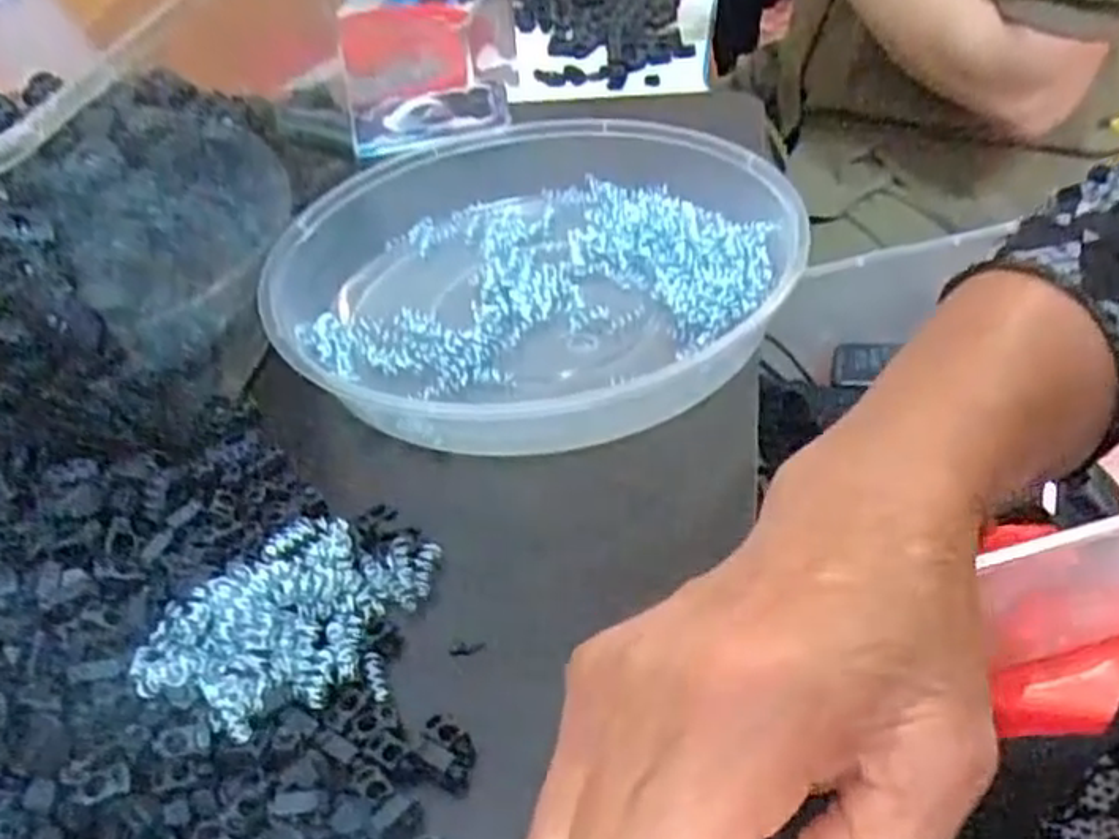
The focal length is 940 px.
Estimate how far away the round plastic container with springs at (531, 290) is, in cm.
43.0
